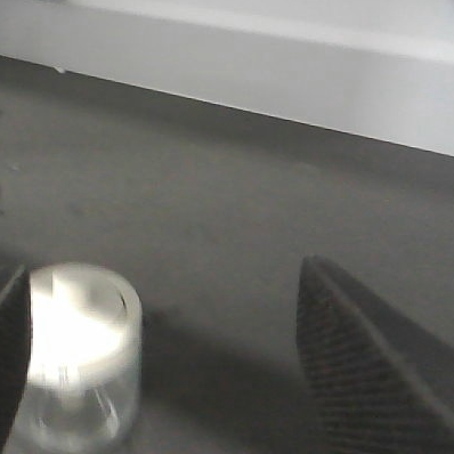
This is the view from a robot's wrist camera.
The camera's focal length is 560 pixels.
Input: Please state the horizontal and vertical adjustment that aligns the gripper's axis with the jar at pixel <75, 363>. Tell me briefly.
Output: 4.3 centimetres left and 13.5 centimetres down to line up with the jar at pixel <75, 363>.
Input: Depth estimate for the jar at pixel <75, 363>, please. Tell me briefly.
Output: Its depth is about 29.8 centimetres.
